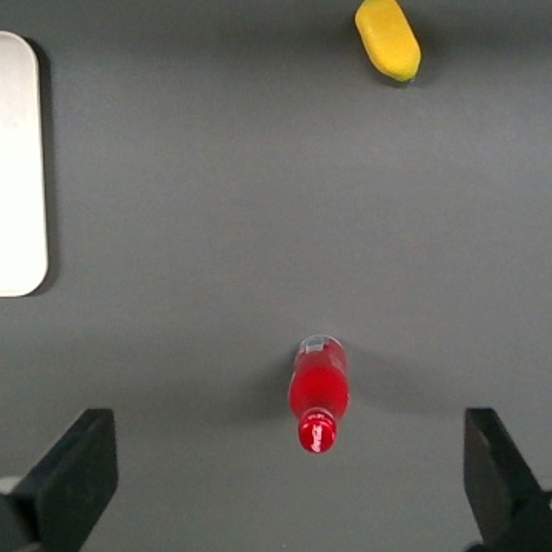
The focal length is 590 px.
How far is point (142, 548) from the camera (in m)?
0.632
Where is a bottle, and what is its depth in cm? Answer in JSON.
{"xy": [319, 385], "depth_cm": 48.6}
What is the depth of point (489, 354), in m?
0.618
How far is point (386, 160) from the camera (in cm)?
60.5
